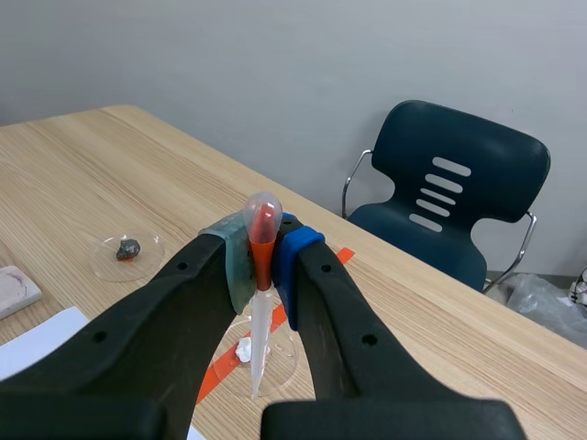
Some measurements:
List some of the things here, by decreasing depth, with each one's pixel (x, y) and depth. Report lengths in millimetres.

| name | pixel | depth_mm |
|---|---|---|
| clear plastic bag | [536, 299] | 1419 |
| dark green chair | [449, 170] | 1020 |
| dark grey rock | [128, 248] | 458 |
| clear petri dish | [103, 261] | 456 |
| white rectangular block | [17, 291] | 388 |
| clear petri dish | [281, 362] | 382 |
| orange tape strip | [215, 373] | 360 |
| white paper sheet | [28, 348] | 349 |

